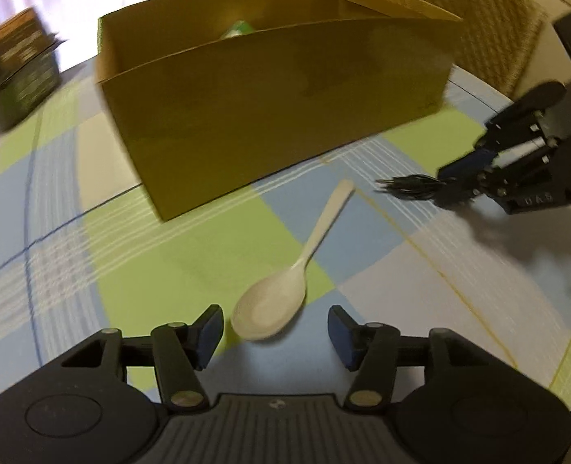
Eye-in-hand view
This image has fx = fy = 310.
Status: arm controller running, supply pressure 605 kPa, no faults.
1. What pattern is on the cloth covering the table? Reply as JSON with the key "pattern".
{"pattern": "checked"}
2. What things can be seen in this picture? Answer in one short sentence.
There is a spoon on a tablecloth, an open cardboard box, a gripper at the bottom edge, and another gripper at the right beside a dark utensil.
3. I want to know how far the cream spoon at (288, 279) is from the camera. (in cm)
19.6cm
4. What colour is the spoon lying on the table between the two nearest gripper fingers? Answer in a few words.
Cream or off-white.
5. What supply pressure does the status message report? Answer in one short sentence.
The supply pressure is 605 kPa.
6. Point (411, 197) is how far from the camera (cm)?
24.0cm
